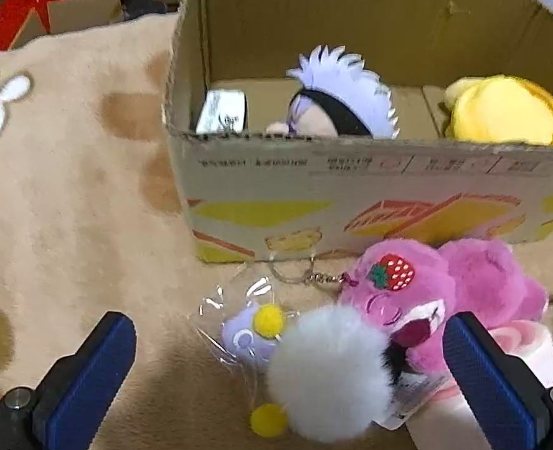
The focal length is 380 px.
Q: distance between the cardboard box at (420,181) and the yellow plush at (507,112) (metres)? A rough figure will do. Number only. 0.13
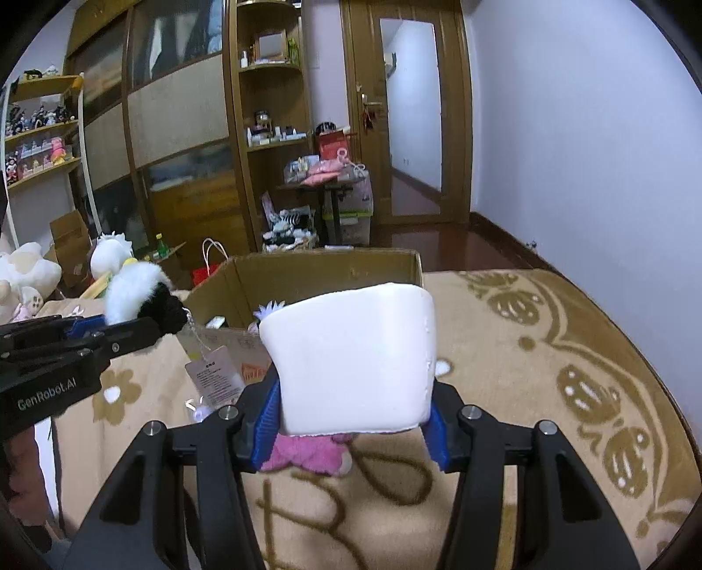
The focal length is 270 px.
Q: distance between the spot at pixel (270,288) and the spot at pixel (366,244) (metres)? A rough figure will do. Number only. 1.38
